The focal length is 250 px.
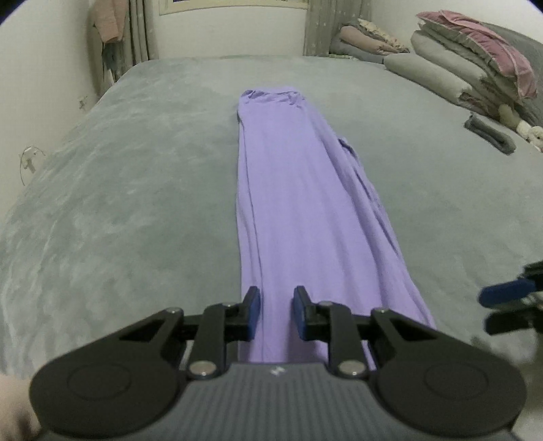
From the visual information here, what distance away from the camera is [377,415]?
0.04 meters

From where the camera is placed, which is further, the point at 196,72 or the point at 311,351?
the point at 196,72

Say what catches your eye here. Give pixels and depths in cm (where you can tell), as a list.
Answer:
- beige cloth (13, 407)
- long purple garment (299, 210): 21.9 cm
- grey bed (118, 203): 23.2 cm

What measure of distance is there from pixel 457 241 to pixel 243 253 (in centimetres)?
22.5

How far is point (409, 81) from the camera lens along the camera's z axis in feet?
3.31

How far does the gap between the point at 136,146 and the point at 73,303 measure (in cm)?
26.3

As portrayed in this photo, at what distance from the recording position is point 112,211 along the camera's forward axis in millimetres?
222

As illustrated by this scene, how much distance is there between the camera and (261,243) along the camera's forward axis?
0.666 feet

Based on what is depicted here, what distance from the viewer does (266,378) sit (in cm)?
6.0

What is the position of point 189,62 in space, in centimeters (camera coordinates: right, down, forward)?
(-42.2, -79.8, 92.6)

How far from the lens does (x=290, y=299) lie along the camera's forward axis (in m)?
0.16

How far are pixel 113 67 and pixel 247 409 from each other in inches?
97.32

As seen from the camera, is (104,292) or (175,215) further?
(175,215)

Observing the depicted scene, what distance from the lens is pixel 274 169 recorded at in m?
0.27

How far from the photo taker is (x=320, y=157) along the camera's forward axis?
29.7 centimetres

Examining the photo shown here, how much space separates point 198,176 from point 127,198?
0.09 metres

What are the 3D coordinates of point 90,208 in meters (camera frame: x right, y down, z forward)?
(-0.210, -0.027, 0.222)

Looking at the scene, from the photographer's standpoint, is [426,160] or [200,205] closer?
[200,205]
